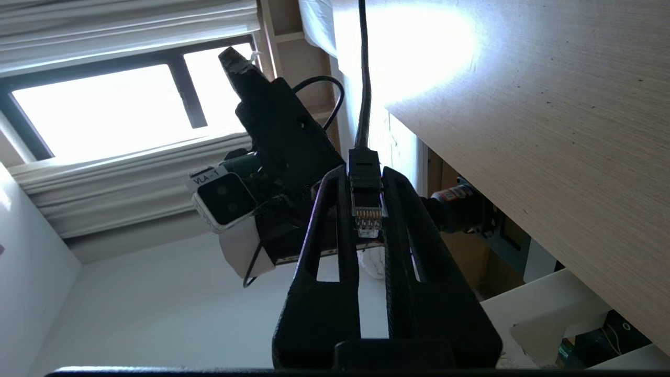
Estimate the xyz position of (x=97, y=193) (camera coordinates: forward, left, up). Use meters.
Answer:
(2.429, 1.748, -0.019)

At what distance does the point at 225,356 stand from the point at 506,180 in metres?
1.92

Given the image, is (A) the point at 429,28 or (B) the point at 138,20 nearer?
(A) the point at 429,28

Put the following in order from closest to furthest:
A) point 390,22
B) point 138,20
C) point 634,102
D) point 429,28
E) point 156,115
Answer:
point 634,102
point 429,28
point 390,22
point 138,20
point 156,115

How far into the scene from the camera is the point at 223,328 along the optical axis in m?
2.04

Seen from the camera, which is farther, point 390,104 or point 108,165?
point 108,165

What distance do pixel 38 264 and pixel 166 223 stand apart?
81.1cm

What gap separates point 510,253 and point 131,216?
2.74 metres

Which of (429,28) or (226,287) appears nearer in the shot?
(429,28)

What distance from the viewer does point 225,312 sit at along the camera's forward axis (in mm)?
2138

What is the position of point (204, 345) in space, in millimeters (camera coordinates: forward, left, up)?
(1950, 773, -903)

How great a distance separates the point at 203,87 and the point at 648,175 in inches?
106.14

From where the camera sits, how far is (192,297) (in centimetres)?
225.9

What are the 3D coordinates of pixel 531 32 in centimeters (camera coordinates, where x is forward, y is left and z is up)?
(33.9, -19.8, 16.1)

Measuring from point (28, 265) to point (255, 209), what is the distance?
2676 mm

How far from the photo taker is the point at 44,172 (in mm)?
2335

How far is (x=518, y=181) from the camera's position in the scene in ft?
1.37

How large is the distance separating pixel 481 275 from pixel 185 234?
2.27 m

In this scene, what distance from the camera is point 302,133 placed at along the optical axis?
0.30 m

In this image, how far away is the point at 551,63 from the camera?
32.5 cm

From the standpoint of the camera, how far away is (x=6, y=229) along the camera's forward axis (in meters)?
2.07

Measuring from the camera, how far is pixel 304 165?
0.30 metres

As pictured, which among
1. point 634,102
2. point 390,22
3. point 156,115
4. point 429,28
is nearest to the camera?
point 634,102
